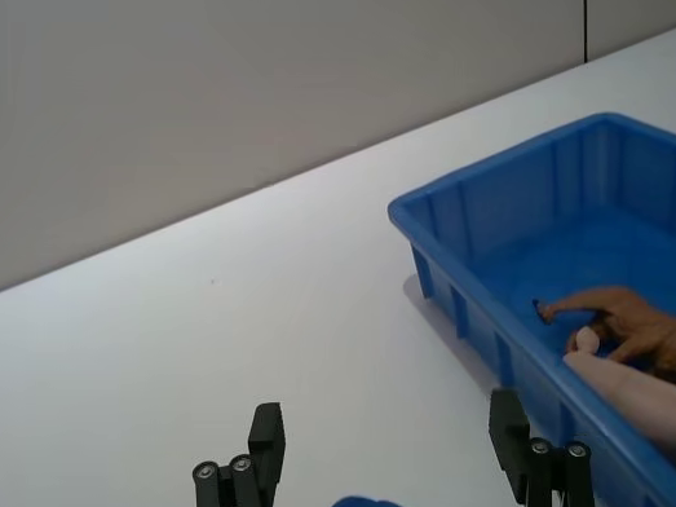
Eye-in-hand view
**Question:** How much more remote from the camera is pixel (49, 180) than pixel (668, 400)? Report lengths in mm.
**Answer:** 286

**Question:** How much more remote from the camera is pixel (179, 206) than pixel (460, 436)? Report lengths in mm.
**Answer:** 263

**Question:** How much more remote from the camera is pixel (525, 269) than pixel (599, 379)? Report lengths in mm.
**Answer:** 122

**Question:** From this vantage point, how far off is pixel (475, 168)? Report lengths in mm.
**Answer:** 316

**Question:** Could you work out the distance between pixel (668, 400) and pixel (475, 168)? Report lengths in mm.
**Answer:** 173

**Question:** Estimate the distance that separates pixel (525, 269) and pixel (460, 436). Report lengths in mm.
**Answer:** 120

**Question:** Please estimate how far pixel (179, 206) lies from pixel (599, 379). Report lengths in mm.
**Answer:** 430

